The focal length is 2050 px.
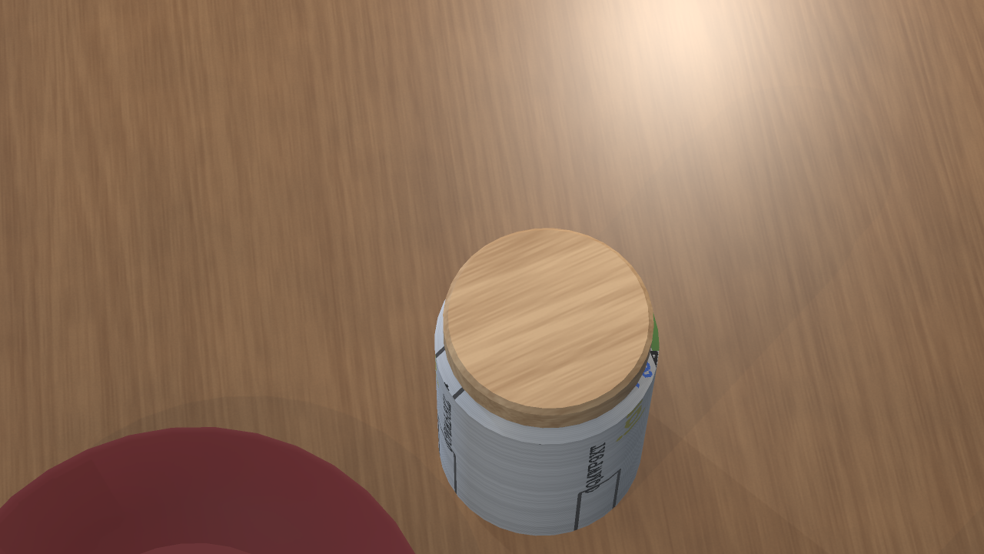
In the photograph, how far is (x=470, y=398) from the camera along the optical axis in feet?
2.520

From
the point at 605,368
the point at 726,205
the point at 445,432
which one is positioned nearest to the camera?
the point at 605,368

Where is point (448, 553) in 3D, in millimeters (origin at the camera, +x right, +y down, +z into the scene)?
(-18, 115, 847)

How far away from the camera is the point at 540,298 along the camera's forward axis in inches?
30.33

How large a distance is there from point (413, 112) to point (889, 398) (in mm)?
254

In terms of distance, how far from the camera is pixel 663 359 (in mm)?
891

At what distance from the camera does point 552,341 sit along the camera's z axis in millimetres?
762

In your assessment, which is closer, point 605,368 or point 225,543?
point 605,368

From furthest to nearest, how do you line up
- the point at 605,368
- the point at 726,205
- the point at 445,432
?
the point at 726,205 → the point at 445,432 → the point at 605,368

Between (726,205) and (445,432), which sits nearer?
(445,432)

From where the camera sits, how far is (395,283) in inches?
35.75

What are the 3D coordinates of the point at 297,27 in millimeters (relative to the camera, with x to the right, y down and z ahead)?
(-93, -119, 974)

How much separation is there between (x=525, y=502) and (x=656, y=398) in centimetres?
9.6

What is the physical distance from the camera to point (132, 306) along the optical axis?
90.2 centimetres

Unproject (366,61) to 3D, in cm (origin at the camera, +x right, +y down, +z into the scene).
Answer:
(-5.9, -10.2, 96.5)

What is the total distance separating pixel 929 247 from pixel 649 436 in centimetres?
15.9

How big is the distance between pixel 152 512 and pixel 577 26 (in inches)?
12.25

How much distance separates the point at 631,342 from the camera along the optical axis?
76.2cm

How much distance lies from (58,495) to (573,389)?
0.752 ft

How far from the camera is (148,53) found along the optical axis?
96.6 centimetres

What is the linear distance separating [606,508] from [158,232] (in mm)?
241

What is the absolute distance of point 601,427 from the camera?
766 mm

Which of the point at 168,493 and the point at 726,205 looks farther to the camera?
the point at 726,205
